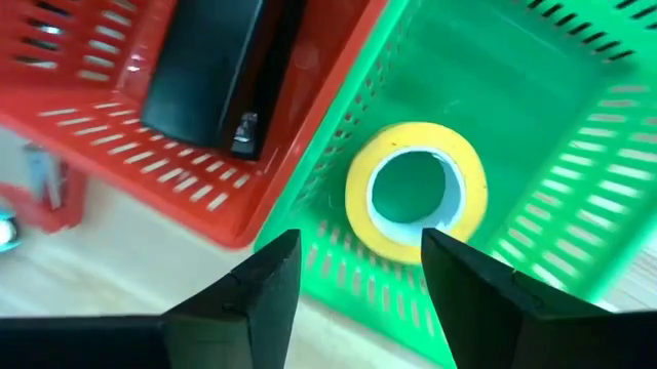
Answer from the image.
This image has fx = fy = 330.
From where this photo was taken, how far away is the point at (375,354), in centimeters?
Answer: 18.6 centimeters
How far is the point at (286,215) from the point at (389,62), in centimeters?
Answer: 7.9 centimeters
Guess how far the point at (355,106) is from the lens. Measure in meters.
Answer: 0.121 meters
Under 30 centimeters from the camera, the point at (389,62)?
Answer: yes
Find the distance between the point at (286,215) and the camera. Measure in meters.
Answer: 0.122 meters
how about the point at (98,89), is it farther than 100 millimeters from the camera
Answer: yes
